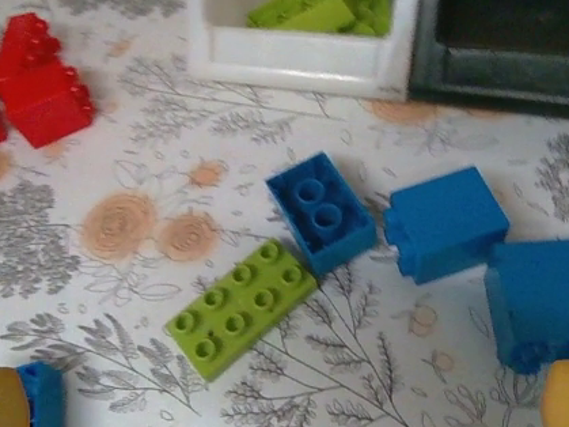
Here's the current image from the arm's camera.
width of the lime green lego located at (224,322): 3.1 centimetres
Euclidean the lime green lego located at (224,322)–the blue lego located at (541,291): 12.5 centimetres
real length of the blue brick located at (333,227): 5.1 centimetres
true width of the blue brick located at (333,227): 3.4 centimetres
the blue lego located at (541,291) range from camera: 19.1 centimetres
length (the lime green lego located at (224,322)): 6.3 centimetres
